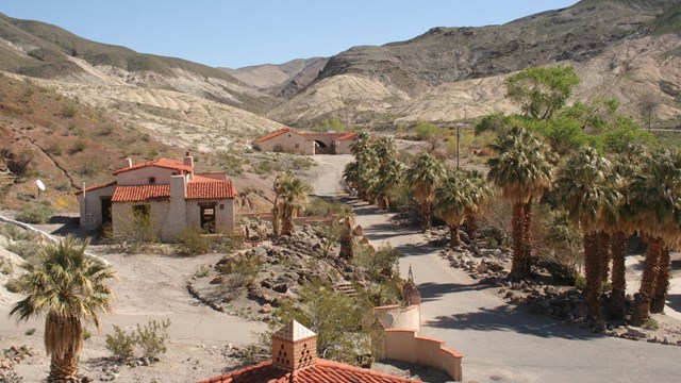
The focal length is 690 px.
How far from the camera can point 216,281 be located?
2733 centimetres

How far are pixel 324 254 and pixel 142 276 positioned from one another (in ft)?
28.8

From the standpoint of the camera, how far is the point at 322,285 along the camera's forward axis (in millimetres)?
26172

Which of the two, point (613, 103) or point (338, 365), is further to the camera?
point (613, 103)

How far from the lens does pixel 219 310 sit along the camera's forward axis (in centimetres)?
2452

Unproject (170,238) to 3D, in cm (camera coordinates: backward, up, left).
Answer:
(-3472, -237, 848)

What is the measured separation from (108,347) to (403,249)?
24.1 m

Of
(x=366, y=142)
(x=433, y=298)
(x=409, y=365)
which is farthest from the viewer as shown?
(x=366, y=142)

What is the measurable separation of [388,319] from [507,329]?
581 centimetres

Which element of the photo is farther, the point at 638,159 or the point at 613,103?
the point at 613,103

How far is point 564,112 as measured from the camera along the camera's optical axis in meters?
68.7

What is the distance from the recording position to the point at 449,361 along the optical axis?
67.8ft

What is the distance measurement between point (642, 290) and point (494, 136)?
52.9 metres

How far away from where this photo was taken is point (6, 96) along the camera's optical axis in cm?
5662

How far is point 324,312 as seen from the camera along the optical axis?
1961 cm

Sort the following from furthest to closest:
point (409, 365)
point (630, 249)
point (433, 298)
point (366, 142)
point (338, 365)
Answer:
1. point (366, 142)
2. point (630, 249)
3. point (433, 298)
4. point (409, 365)
5. point (338, 365)

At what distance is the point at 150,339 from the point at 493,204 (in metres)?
27.4

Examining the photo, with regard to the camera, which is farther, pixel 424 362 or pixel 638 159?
pixel 638 159

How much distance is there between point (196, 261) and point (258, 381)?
1884 cm

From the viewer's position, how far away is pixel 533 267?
35.1m

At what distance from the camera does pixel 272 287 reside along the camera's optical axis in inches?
1035

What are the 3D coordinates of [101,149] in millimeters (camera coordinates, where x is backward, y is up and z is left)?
(-52312, 3165, 17990)

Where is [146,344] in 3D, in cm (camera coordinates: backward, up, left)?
(-1866, -410, 522)
